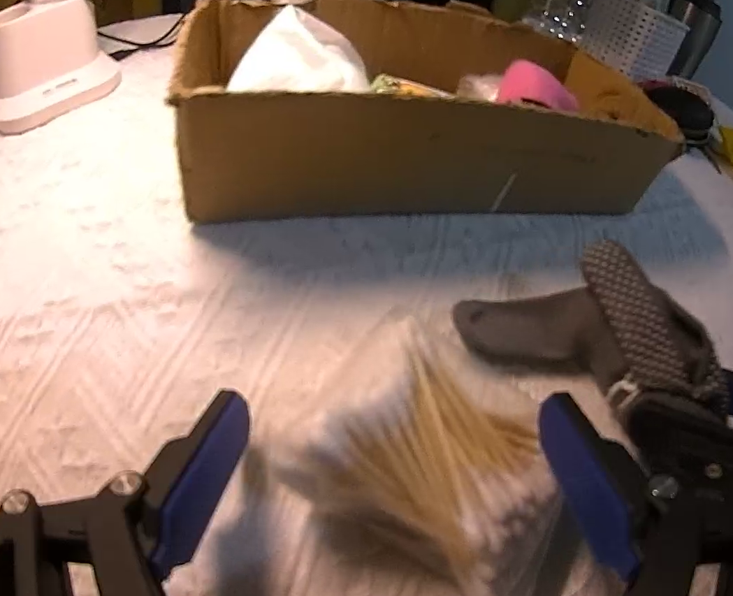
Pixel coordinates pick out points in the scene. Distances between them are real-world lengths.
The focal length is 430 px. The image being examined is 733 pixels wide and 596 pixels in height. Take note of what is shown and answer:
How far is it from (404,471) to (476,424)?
2.8 cm

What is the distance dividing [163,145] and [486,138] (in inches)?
6.62

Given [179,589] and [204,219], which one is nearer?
[179,589]

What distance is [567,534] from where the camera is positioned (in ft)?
0.39

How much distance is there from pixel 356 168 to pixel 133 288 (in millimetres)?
100

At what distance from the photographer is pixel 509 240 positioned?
0.20 meters

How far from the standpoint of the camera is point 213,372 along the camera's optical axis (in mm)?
137

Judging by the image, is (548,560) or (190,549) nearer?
(190,549)

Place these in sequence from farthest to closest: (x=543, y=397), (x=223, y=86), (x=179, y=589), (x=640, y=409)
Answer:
(x=223, y=86) > (x=543, y=397) > (x=640, y=409) > (x=179, y=589)

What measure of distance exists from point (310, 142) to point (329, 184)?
2.6cm

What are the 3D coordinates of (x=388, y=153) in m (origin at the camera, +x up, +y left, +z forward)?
(0.056, -0.008, 0.160)

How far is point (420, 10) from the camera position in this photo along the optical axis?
218 mm

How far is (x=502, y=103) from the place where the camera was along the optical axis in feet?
0.47

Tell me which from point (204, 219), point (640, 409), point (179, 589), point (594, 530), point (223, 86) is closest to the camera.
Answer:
point (594, 530)

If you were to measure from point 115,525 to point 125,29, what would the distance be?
40.4 cm

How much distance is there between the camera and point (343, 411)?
10.4 cm

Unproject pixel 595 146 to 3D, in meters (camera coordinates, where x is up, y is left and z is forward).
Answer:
(0.071, -0.107, 0.172)

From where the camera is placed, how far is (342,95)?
131mm

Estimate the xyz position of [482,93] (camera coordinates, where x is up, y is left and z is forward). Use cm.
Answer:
(12.8, -7.2, 24.0)

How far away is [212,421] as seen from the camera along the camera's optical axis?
0.10 metres

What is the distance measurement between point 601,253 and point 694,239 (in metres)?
0.17

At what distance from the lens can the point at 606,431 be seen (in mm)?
144

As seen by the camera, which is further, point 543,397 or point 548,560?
point 543,397
